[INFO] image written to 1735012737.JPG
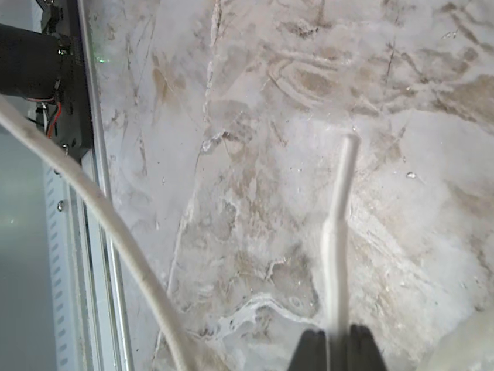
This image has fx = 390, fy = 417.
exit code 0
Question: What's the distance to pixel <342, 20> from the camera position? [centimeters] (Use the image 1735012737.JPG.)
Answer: 18.9

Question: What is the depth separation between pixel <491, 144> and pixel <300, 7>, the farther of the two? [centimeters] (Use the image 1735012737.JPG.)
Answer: 7.5

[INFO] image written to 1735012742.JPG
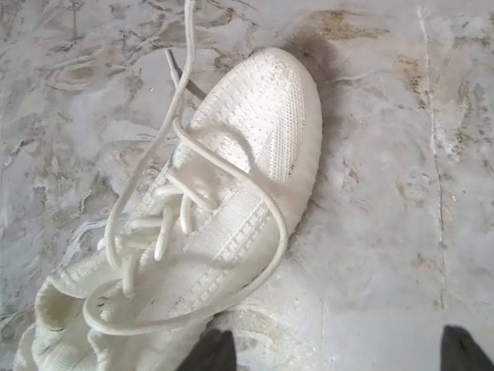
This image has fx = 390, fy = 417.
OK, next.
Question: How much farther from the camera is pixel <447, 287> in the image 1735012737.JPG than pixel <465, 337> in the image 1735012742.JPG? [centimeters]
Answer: 6.9

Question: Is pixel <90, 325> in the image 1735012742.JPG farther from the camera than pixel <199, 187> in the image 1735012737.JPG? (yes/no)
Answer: No.

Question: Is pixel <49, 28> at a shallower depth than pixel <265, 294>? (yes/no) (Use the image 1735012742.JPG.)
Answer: No.

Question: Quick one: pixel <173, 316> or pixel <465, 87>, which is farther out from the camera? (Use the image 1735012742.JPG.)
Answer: pixel <173, 316>

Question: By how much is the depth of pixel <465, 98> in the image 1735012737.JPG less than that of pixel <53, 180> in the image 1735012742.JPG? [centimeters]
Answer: 21.9

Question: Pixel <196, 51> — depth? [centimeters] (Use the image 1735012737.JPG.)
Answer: 28.7

